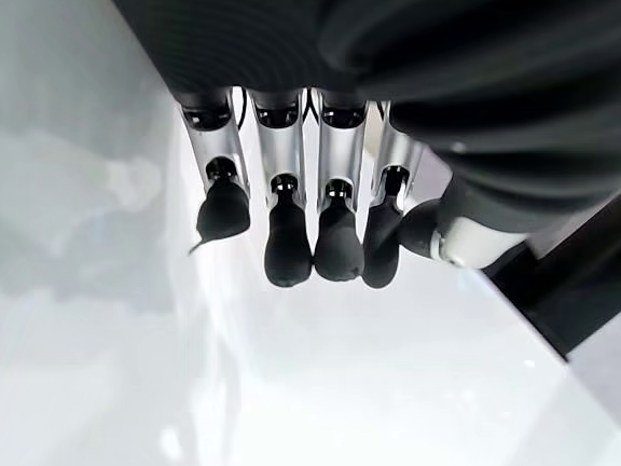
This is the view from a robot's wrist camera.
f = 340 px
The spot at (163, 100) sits 157 millimeters from the camera.
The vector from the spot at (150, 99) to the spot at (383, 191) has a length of 112 millimeters.
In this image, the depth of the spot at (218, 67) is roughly 75 millimeters.
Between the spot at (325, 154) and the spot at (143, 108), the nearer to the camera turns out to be the spot at (325, 154).
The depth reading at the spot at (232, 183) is 124 millimeters.
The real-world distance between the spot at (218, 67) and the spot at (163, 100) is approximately 97 millimeters.
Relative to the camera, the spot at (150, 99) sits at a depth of 156 millimeters.
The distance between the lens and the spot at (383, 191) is 134 millimeters.
